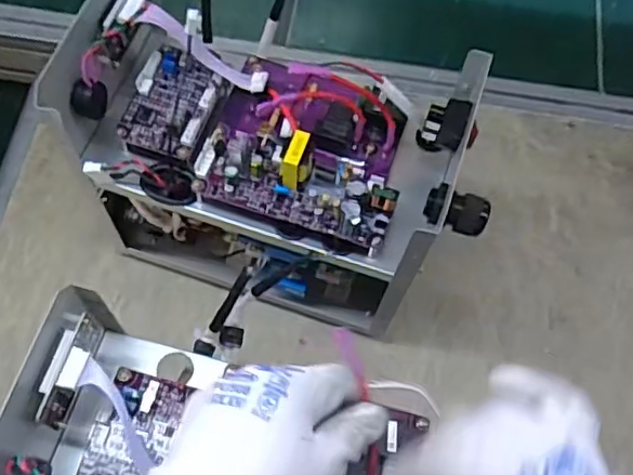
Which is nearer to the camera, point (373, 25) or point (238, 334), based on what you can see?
point (238, 334)

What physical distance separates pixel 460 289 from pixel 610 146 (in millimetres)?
252

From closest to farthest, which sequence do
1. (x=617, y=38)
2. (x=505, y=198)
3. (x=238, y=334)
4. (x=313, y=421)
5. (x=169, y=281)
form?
(x=313, y=421)
(x=238, y=334)
(x=169, y=281)
(x=505, y=198)
(x=617, y=38)

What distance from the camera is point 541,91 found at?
73.5 cm

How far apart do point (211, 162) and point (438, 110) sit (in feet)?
0.548

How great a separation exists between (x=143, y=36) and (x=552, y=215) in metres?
0.434

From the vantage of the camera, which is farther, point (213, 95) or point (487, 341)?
point (487, 341)

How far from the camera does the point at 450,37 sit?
0.774 metres

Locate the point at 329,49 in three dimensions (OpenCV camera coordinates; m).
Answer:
(0.015, -0.213, 0.745)

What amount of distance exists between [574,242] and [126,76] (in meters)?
0.458

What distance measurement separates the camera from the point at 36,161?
25.21 inches

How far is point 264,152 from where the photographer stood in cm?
45.9

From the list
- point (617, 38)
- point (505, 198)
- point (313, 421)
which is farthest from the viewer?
point (617, 38)

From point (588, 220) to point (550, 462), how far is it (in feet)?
1.538

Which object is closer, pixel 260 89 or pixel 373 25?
pixel 260 89

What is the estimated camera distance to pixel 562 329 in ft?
1.942

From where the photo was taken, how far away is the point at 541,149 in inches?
27.40

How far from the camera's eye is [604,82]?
0.742 metres

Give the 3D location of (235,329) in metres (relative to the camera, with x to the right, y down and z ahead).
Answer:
(-0.062, 0.071, 0.460)

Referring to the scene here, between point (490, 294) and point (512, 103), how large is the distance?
24.5 centimetres

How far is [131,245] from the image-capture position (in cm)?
58.3

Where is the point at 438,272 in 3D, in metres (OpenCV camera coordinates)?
(0.121, 0.036, 0.608)

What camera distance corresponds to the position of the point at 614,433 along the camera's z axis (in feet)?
1.777
